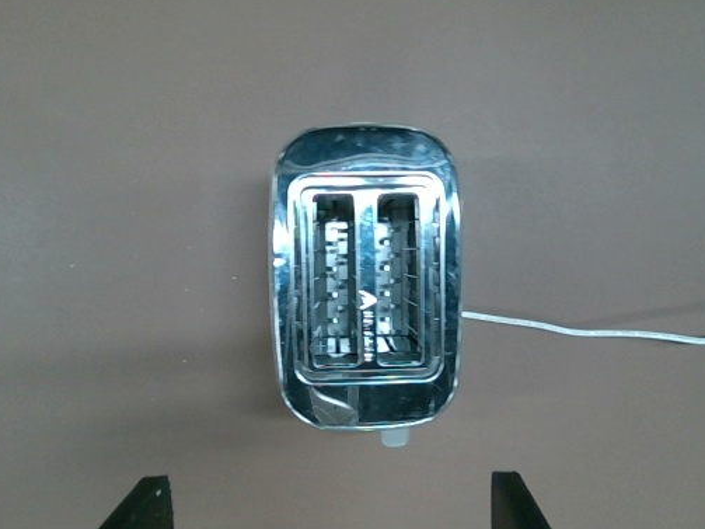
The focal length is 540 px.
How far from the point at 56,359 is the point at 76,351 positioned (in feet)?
0.08

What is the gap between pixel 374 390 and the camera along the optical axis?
17.21 inches

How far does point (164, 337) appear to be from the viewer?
61.1 cm

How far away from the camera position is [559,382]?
0.62 meters

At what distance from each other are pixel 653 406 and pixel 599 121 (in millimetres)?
343

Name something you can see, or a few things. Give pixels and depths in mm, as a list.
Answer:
- toaster (366, 292): 439 mm

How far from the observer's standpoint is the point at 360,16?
2.007ft

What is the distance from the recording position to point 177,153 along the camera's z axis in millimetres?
608

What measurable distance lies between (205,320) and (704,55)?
65.0 cm

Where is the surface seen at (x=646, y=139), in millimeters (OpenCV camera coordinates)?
(342, -145, 622)

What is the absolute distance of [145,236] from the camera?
0.61m

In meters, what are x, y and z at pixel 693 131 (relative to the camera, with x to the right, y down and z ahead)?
(0.398, -0.155, 0.624)

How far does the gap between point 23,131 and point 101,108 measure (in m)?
0.09

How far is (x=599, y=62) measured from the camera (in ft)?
2.03

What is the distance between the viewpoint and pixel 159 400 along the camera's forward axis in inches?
24.10
